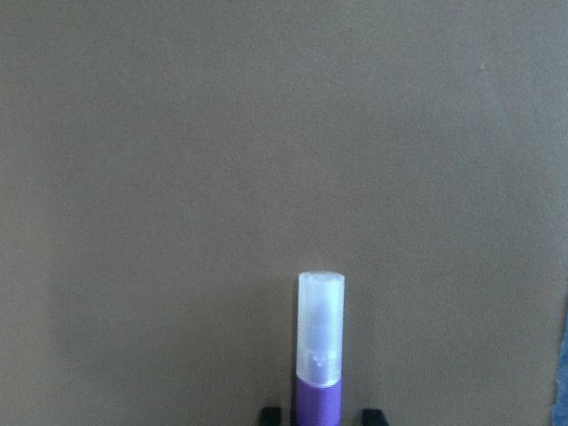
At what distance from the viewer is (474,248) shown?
0.488 feet

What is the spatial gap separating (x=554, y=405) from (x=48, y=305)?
191 mm

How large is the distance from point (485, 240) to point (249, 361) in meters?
0.096

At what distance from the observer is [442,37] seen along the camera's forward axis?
0.142 m

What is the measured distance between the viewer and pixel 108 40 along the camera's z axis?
5.46 inches

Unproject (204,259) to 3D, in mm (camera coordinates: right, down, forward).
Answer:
(-29, 17, 147)

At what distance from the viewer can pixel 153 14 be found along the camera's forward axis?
0.138 meters

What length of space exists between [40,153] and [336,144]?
10.3 centimetres

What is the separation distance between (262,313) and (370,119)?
0.260 feet

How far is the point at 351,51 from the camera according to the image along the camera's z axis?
0.464 ft

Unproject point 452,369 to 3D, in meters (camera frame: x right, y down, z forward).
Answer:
(0.062, 0.059, 0.153)

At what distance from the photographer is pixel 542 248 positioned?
0.150m

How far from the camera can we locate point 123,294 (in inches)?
5.78

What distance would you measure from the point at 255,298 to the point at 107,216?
2.35 inches

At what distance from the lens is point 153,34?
139 millimetres

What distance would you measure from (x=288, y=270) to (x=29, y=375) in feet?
0.333

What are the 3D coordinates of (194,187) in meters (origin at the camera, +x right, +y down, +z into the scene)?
(-0.032, -0.008, 0.144)

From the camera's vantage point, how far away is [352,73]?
0.466ft
